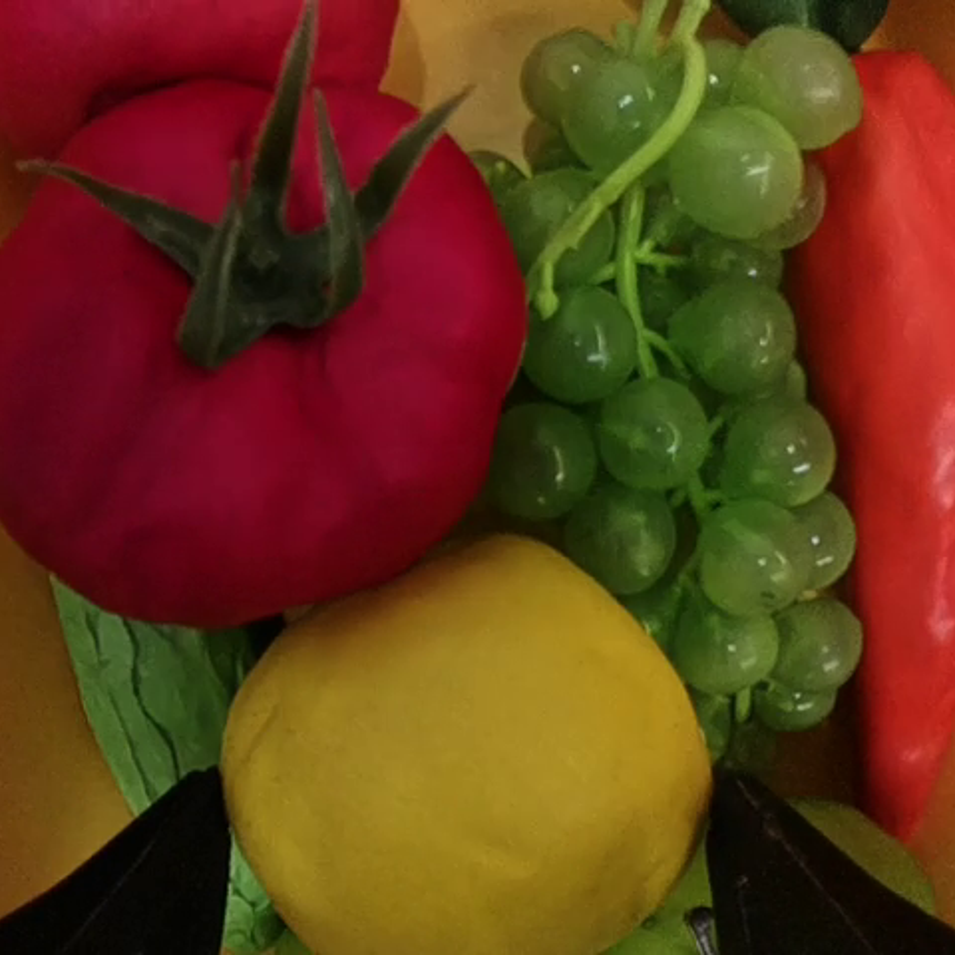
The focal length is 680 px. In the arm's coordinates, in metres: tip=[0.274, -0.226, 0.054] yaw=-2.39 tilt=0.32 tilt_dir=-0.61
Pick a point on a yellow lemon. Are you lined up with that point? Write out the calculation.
Yellow lemon: at (466, 770)
Where the gripper would land: (469, 812)
Offset right in the picture ≈ 0.001 m
Offset up in the picture ≈ 0.017 m
Picture right, in the arm's axes = (cos(yaw), sin(yaw)) = (cos(-2.39), sin(-2.39)) = (-0.731, -0.683)
Picture up, in the arm's axes = (-sin(yaw), cos(yaw)) = (0.683, -0.731)
Move = offset right · picture right + offset up · picture up = 0.001 · (-0.731, -0.683) + 0.017 · (0.683, -0.731) = (0.011, -0.013) m
New position = tip + move = (0.274, -0.226) + (0.011, -0.013) = (0.285, -0.239) m
Distance to move = √(0.011² + (-0.013)²) = 0.017 m
Lined up (within 0.02 m)? 0.017 < 0.02, so yes
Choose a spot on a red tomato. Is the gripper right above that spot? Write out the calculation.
Red tomato: at (249, 488)
Where the gripper would land: (469, 812)
Offset right in the picture ≈ -0.022 m
Offset up in the picture ≈ 0.053 m
Picture right, in the arm's axes = (cos(yaw), sin(yaw)) = (cos(-2.39), sin(-2.39)) = (-0.731, -0.683)
Picture up, in the arm's axes = (-sin(yaw), cos(yaw)) = (0.683, -0.731)
Move = offset right · picture right + offset up · picture up = -0.022 · (-0.731, -0.683) + 0.053 · (0.683, -0.731) = (0.052, -0.024) m
New position = tip + move = (0.274, -0.226) + (0.052, -0.024) = (0.326, -0.250) m
Distance to move = √(0.052² + (-0.024)²) = 0.057 m
Lined up (within 0.02 m)? 0.057 ≥ 0.02, so no
